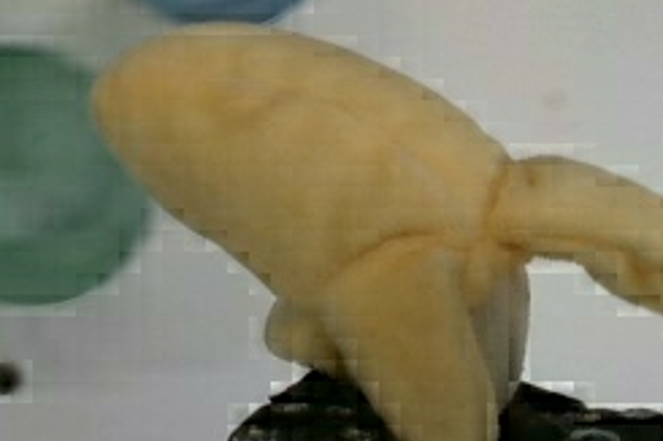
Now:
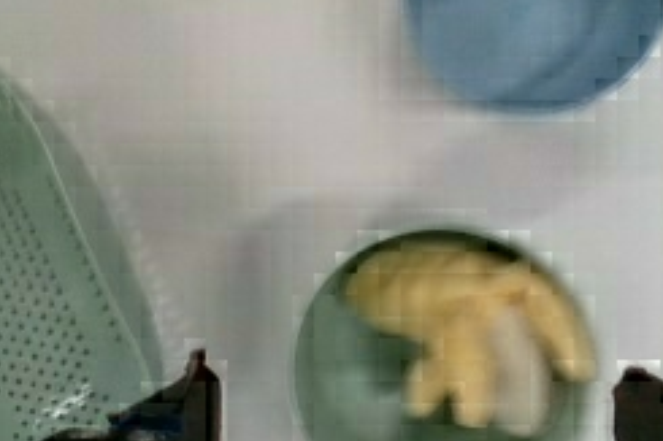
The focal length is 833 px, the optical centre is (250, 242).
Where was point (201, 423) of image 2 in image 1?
on the gripper
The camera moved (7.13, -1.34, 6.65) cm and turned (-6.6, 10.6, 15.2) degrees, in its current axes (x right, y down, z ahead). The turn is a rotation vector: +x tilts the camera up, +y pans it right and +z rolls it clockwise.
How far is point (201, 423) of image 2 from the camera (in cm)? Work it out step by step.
Match in image 1: it moves with the camera, so can't triangulate
Estimated depth ≈ 13.2 cm
